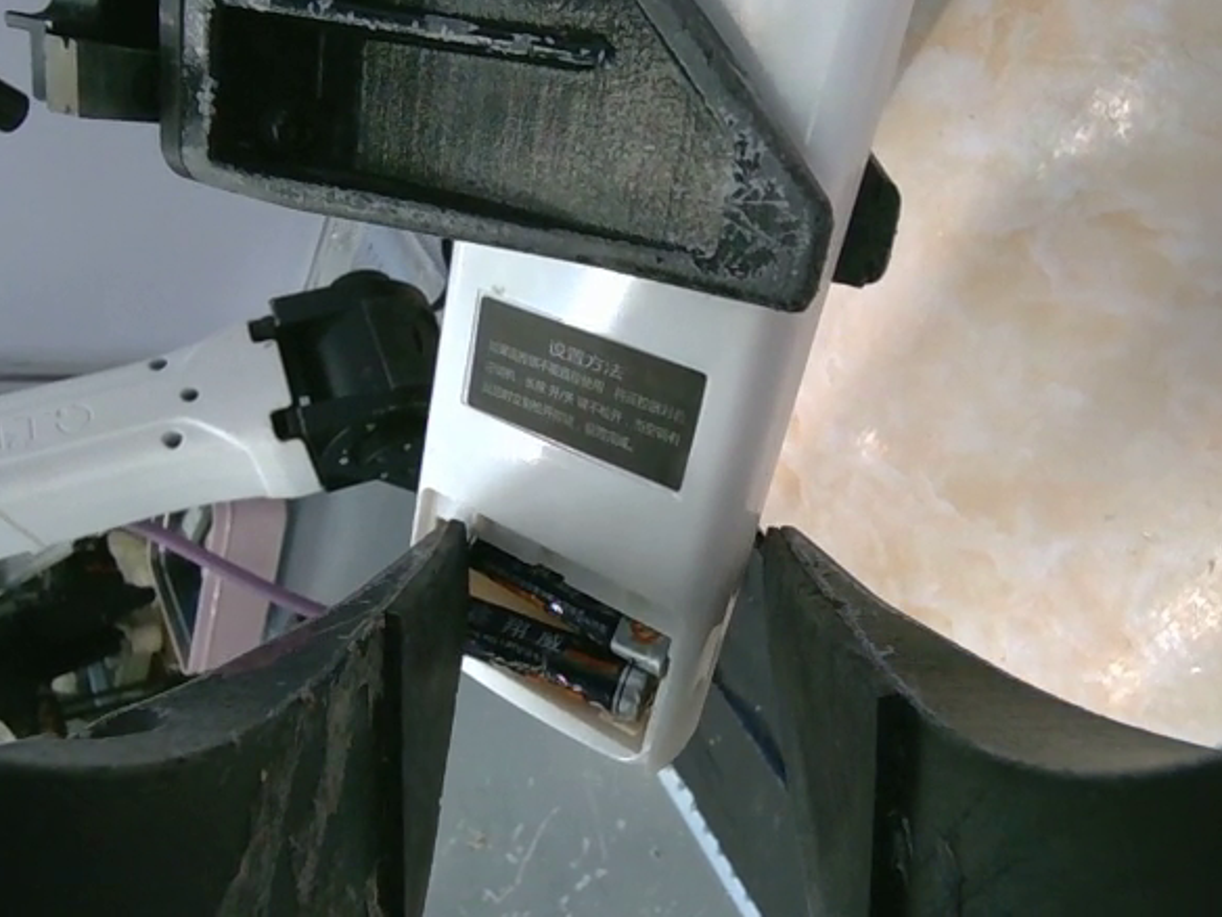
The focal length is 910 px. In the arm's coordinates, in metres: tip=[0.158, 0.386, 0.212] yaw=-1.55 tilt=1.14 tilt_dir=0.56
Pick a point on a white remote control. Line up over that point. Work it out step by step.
White remote control: at (559, 509)
Where the gripper would land: (616, 545)
Gap right in the picture: about 0.008 m, ignoring height (the point only appears left of the landing spot because of the viewpoint)
Gap up in the picture: about 0.008 m
Picture right, in the arm's axes = (cos(yaw), sin(yaw)) = (cos(-1.55), sin(-1.55)) = (0.021, -1.000)
Picture up, in the arm's axes = (-sin(yaw), cos(yaw)) = (1.000, 0.021)
Move = gap right * picture right + gap up * picture up = 0.008 * (0.021, -1.000) + 0.008 * (1.000, 0.021) = (0.008, -0.008) m
Target = tip + move = (0.158, 0.386) + (0.008, -0.008) = (0.166, 0.378) m
Distance to move = sqrt(0.008^2 + (-0.008)^2) = 0.011 m
Already lined up (within 0.02 m)? 0.011 < 0.02, so yes
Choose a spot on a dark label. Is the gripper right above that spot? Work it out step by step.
Dark label: at (586, 390)
Where the gripper would land: (616, 545)
Gap right in the picture: about 0.018 m, ignoring height (the point only appears left of the landing spot because of the viewpoint)
Gap up in the picture: about 0.025 m
Picture right, in the arm's axes = (cos(yaw), sin(yaw)) = (cos(-1.55), sin(-1.55)) = (0.021, -1.000)
Picture up, in the arm's axes = (-sin(yaw), cos(yaw)) = (1.000, 0.021)
Move = gap right * picture right + gap up * picture up = 0.018 * (0.021, -1.000) + 0.025 * (1.000, 0.021) = (0.025, -0.017) m
Target = tip + move = (0.158, 0.386) + (0.025, -0.017) = (0.183, 0.369) m
Distance to move = sqrt(0.025^2 + (-0.017)^2) = 0.030 m
Lined up (within 0.02 m)? 0.030 >= 0.02, so no
